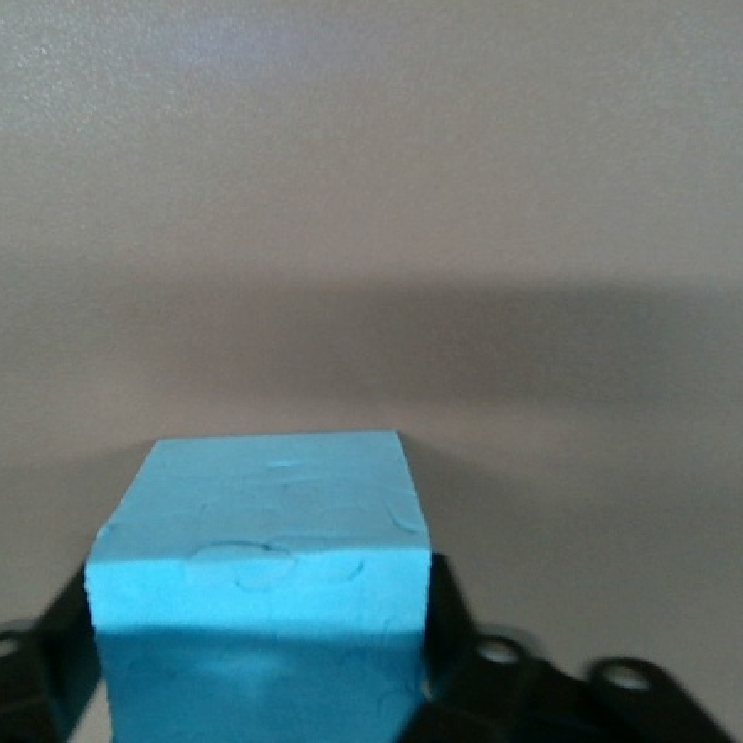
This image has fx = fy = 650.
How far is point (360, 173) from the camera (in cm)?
15.3
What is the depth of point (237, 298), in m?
0.160
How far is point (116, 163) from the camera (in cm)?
15.3
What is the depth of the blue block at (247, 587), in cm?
11.5
